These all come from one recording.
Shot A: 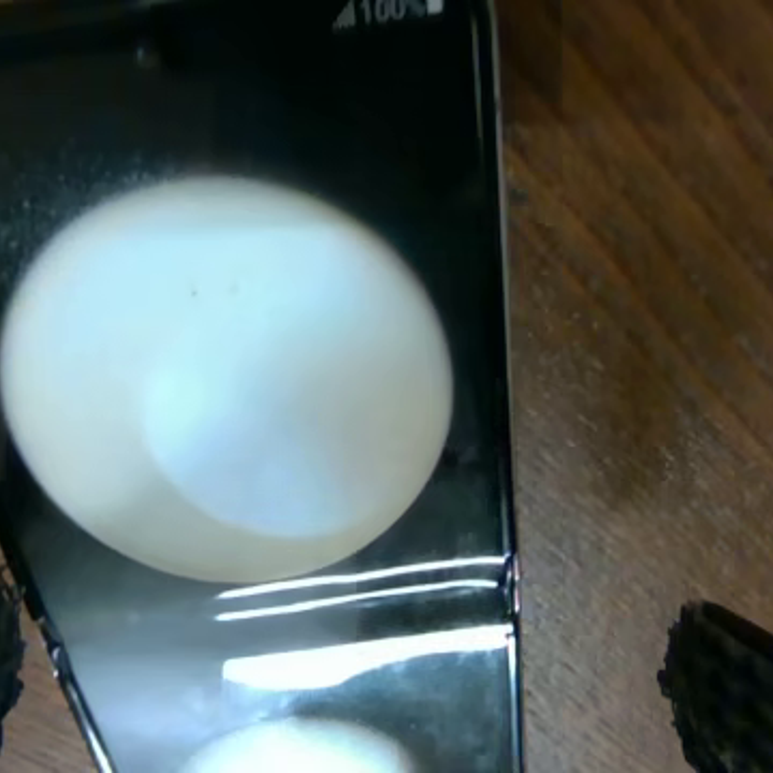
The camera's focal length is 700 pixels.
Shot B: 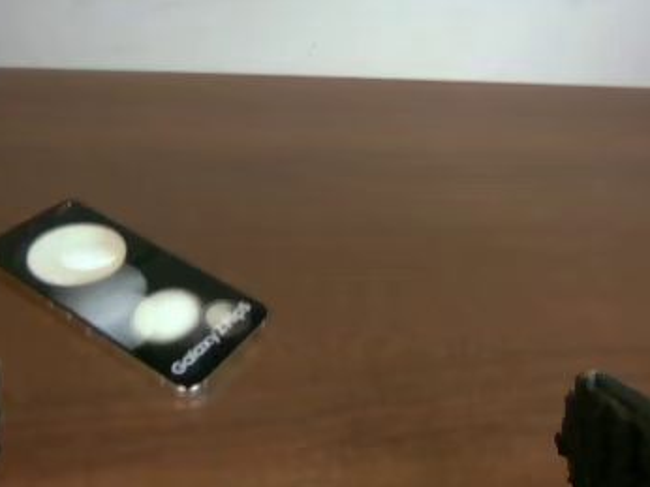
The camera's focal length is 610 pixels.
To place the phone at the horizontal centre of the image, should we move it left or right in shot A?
Right
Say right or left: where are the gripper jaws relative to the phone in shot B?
Right
